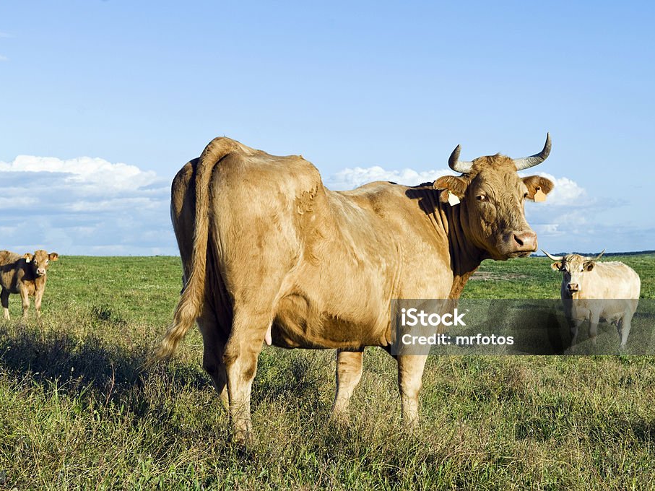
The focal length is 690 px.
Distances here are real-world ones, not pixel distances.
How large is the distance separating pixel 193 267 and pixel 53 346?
326 centimetres

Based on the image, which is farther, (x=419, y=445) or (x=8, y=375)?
(x=8, y=375)

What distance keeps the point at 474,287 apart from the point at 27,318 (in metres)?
17.4

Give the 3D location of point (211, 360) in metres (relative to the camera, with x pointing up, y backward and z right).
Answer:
(-0.84, -4.99, -0.85)

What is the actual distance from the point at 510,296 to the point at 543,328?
8.32 metres

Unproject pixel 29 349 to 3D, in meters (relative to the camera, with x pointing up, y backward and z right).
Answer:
(-1.04, -6.84, -2.98)

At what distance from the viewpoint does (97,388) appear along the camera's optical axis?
575 centimetres

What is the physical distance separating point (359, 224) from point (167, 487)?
8.19 feet

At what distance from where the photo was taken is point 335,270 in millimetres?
4861

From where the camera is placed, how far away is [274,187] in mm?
4507

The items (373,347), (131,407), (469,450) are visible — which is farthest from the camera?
(373,347)

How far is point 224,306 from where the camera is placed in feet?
15.5

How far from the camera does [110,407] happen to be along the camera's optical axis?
501 centimetres

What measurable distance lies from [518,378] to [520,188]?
260 centimetres

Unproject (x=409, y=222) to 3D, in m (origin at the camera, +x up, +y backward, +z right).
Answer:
(0.20, -6.17, 0.73)

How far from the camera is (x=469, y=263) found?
6.70m

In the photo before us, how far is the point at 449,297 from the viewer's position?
21.6 ft

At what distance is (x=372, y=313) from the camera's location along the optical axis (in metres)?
5.34

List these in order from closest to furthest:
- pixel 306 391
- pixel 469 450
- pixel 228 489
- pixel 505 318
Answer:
pixel 228 489 → pixel 469 450 → pixel 306 391 → pixel 505 318

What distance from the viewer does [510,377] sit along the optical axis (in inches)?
312

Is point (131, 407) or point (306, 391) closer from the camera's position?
point (131, 407)

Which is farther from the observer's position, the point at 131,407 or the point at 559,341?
the point at 559,341

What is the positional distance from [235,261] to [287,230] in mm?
402
